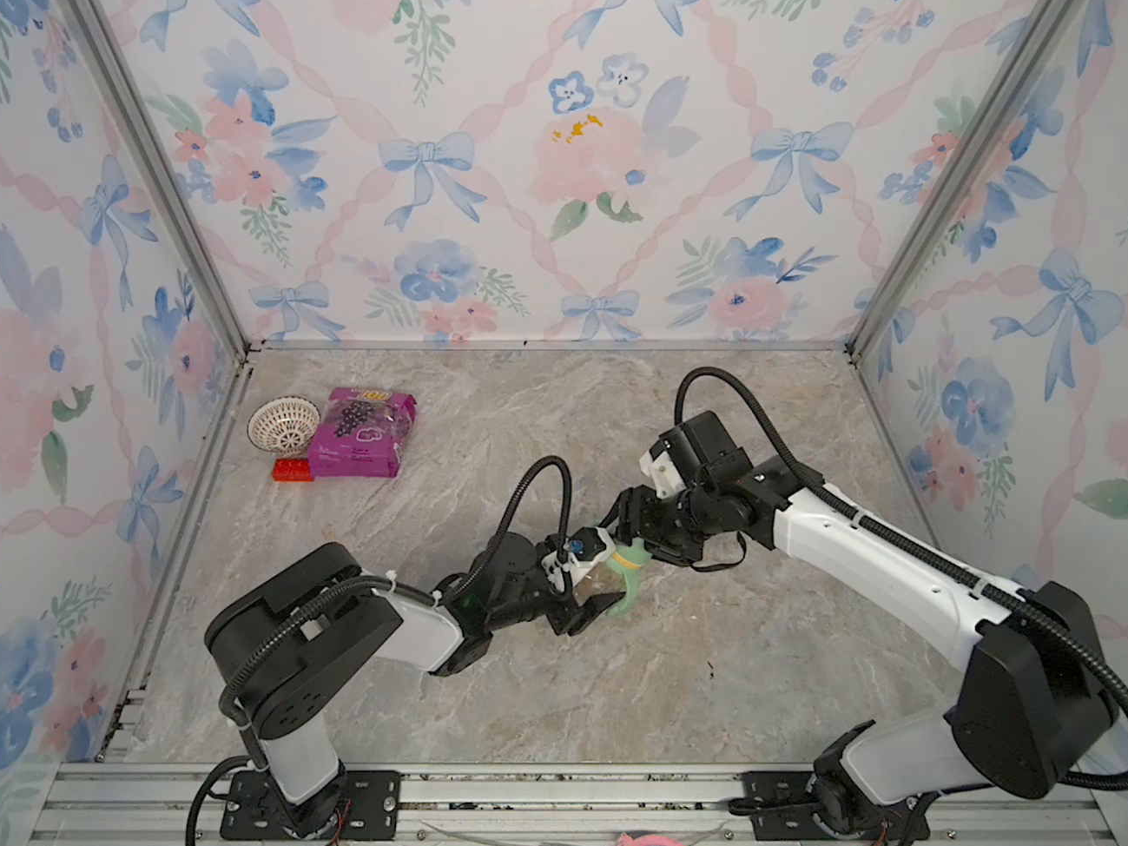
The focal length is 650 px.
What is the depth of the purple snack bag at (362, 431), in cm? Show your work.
Actual size ≈ 14.4 cm
Endpoints: (316, 431), (408, 431)
Apparent size = 408 - 316 = 92 px
Distance = focal length · actual size / apparent size = 650 · 14.4 / 92 = 101.7 cm
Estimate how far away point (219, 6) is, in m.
0.82
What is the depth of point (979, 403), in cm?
96.6
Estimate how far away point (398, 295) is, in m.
1.19
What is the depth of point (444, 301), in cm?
119.8
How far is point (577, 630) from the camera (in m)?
0.80
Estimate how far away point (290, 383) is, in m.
1.18
